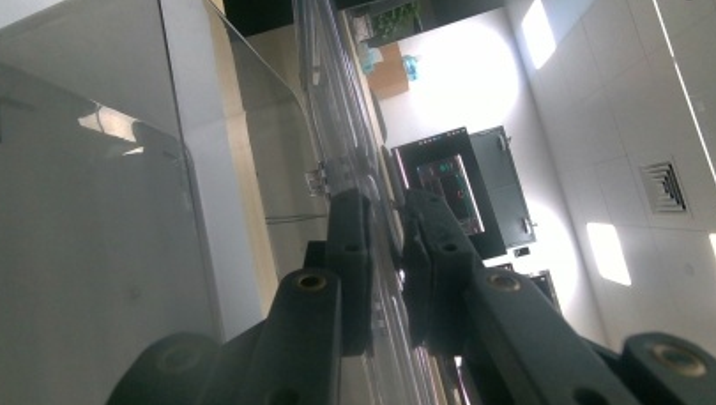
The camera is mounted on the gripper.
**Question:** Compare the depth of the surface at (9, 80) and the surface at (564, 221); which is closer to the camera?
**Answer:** the surface at (9, 80)

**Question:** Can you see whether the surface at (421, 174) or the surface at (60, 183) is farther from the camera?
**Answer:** the surface at (421, 174)

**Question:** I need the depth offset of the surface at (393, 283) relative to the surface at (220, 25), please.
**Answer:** about -8.7 cm

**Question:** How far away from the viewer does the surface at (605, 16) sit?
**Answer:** about 273.1 cm

